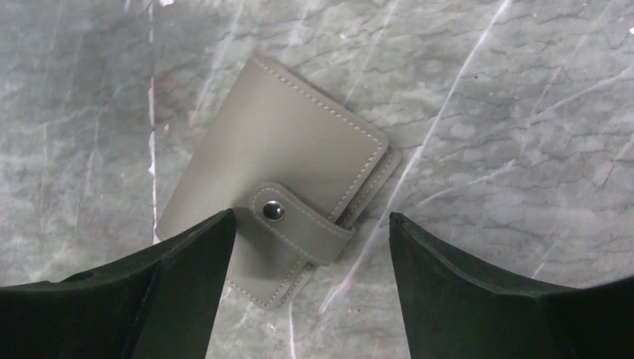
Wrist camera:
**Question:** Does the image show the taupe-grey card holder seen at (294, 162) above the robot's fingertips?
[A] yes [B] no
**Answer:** [A] yes

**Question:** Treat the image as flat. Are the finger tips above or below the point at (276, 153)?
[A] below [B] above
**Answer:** [A] below

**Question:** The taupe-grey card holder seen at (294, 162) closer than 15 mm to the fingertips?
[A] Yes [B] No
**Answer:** [B] No

